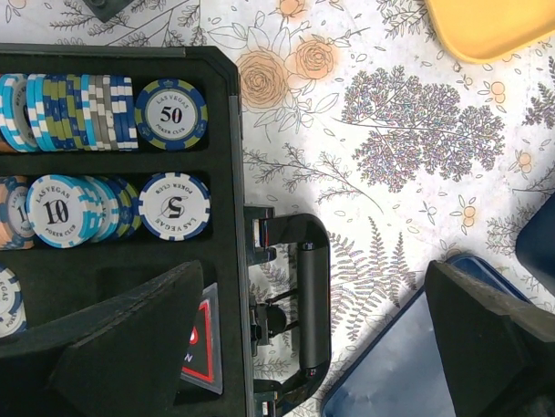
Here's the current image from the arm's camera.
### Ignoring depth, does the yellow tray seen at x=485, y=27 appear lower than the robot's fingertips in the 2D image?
no

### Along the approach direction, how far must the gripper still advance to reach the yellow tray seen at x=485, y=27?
approx. 21.1 centimetres

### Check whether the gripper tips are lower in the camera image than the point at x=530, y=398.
no

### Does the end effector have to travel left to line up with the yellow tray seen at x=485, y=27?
no

